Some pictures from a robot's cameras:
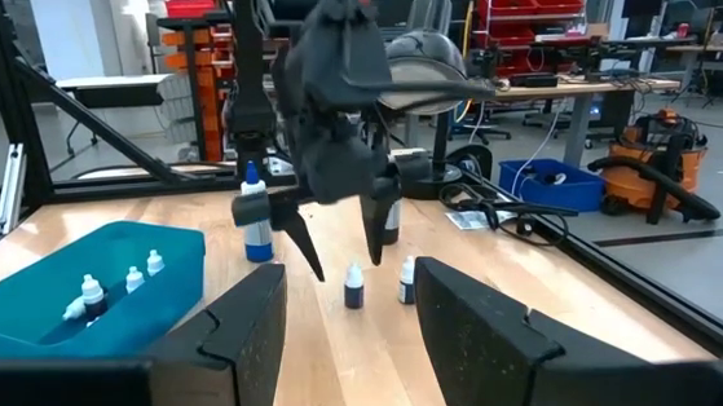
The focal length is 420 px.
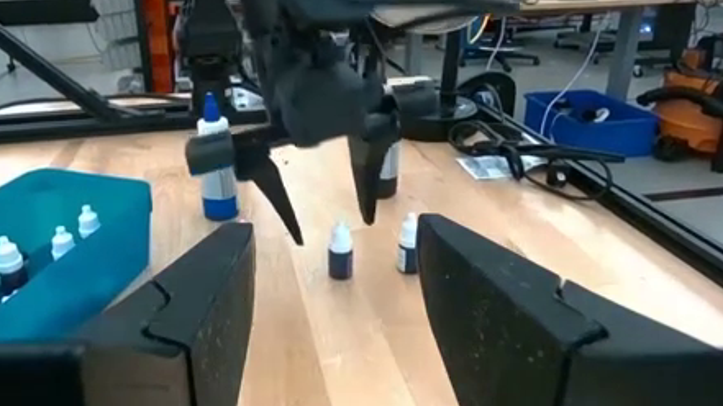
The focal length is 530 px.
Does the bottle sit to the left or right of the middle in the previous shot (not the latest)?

left

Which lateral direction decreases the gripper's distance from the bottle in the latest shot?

left

